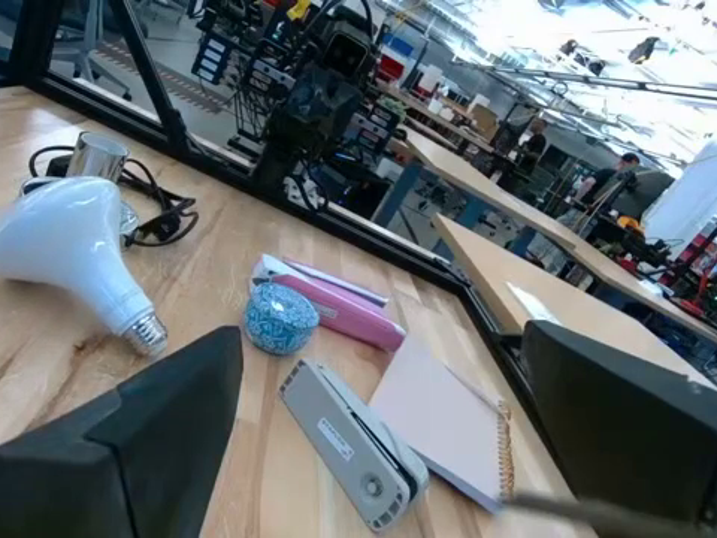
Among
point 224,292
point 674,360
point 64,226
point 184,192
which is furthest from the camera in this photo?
point 674,360

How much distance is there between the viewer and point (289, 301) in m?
0.421

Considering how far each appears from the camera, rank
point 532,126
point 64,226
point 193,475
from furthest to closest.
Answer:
point 532,126, point 64,226, point 193,475

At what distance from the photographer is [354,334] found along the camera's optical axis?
50.4 centimetres

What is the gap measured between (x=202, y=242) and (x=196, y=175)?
0.205 metres

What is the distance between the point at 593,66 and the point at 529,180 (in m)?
1.333

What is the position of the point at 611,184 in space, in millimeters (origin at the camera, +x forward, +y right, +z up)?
(3648, 1856, 620)

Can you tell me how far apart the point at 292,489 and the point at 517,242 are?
3.249 metres

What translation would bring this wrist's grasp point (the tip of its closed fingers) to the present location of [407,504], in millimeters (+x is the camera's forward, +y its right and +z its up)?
(199, 25, -130)

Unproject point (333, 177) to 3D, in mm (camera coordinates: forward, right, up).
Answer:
(2613, -135, 492)

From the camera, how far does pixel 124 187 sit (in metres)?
0.543

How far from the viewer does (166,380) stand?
7.7 centimetres

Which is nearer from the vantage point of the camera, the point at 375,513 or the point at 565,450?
the point at 565,450

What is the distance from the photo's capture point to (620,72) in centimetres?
460.8

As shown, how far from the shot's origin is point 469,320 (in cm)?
75.8

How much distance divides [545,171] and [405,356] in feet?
14.506

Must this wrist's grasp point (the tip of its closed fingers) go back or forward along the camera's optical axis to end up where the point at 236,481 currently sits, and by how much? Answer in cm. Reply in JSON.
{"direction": "forward", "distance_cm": 17.6}

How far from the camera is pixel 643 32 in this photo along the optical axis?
4424 mm

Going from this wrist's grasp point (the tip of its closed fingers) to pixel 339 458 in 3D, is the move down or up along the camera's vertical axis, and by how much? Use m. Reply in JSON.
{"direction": "down", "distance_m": 0.109}

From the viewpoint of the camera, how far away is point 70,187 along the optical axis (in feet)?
0.988

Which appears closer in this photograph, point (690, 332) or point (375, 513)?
point (375, 513)

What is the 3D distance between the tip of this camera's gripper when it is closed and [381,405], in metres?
0.328

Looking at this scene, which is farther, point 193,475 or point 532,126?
point 532,126

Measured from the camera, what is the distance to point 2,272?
287 millimetres

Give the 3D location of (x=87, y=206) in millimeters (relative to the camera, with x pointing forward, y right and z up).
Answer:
(302, -173, 40)

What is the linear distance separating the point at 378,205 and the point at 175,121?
7.273ft
